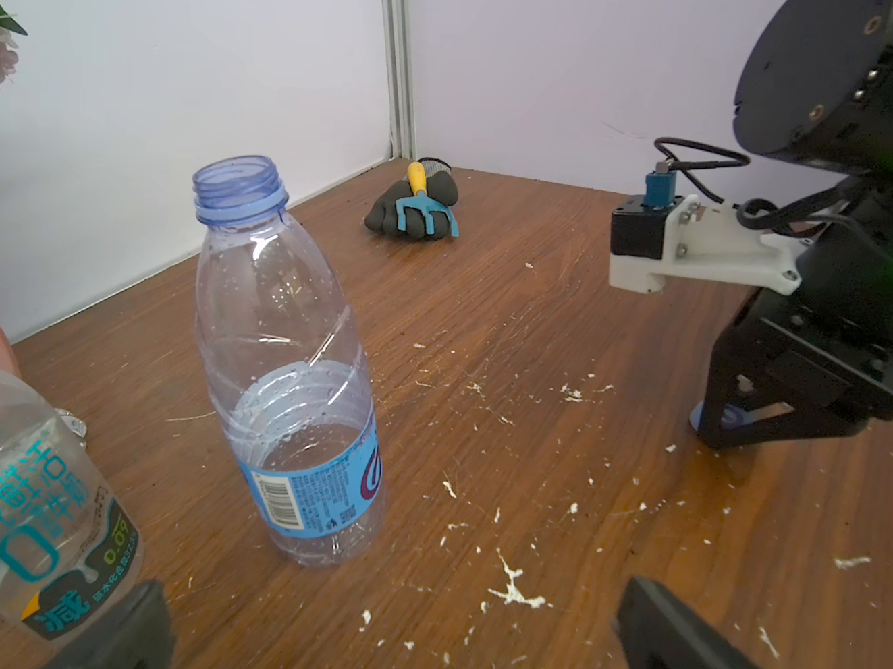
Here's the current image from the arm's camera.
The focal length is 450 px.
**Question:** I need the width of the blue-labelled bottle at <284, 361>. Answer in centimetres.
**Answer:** 6.3 cm

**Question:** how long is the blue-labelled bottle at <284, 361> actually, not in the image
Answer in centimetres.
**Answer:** 19.0 cm

